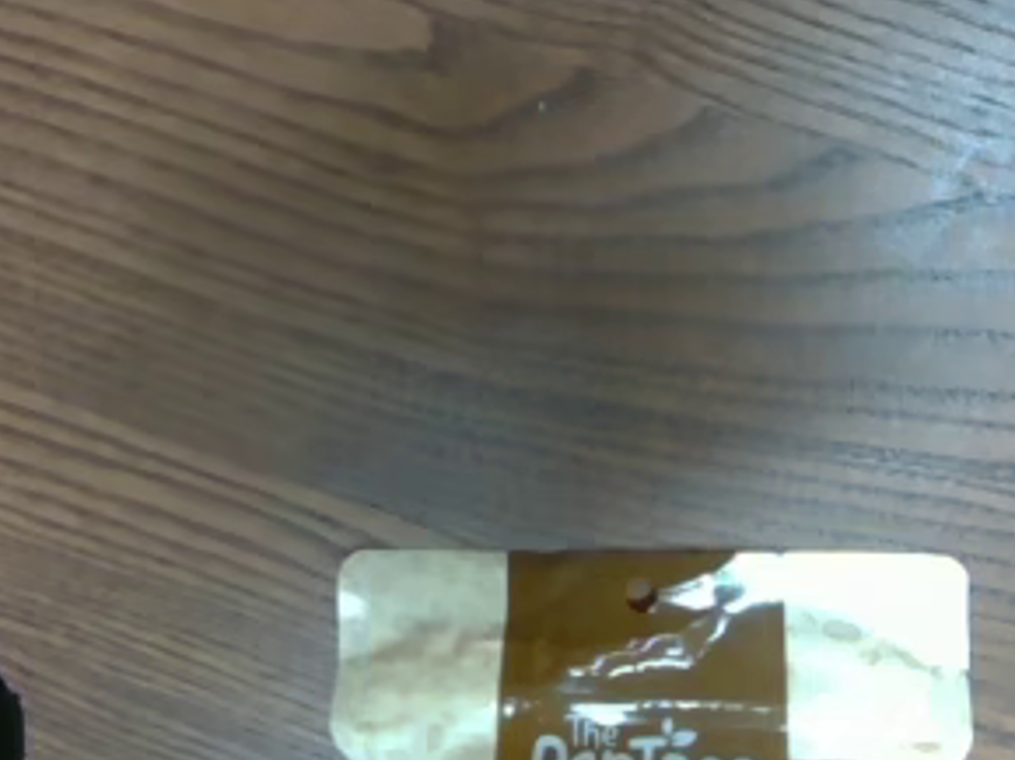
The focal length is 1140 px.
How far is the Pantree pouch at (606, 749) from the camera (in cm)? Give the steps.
True span ≈ 15.3 cm
Edge pixels: (344, 749), (967, 749)
Span in the image = 967 − 344 = 623 px
Distance = focal length × true span ÷ span in the image = 1140 × 15.3 ÷ 623 = 28.0 cm
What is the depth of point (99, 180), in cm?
28.4
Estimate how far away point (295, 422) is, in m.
0.290
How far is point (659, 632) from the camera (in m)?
0.278
